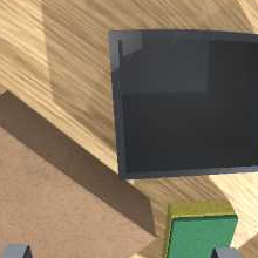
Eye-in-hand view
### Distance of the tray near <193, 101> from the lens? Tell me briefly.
Depth: 8.2 in.

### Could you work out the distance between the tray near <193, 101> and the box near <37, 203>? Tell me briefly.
Somewhere around 5.4 in.

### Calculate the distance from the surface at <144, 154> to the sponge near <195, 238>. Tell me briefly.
approx 3.6 in

